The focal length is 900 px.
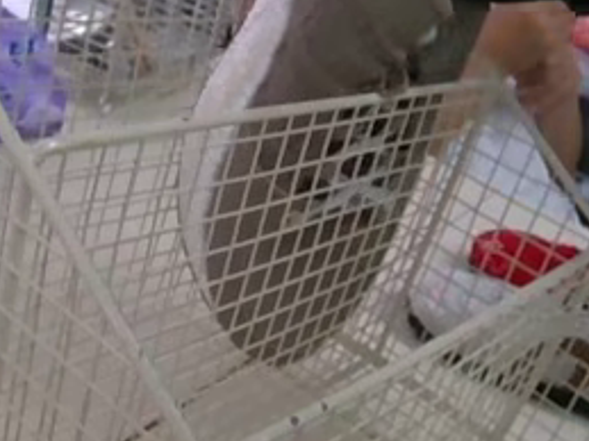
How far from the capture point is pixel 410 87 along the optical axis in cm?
32.1

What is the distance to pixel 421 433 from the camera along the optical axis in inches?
14.97

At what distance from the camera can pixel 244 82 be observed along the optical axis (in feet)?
0.995

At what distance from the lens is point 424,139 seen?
35.8cm

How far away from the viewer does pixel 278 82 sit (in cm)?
30.1

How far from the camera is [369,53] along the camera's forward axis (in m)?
0.297
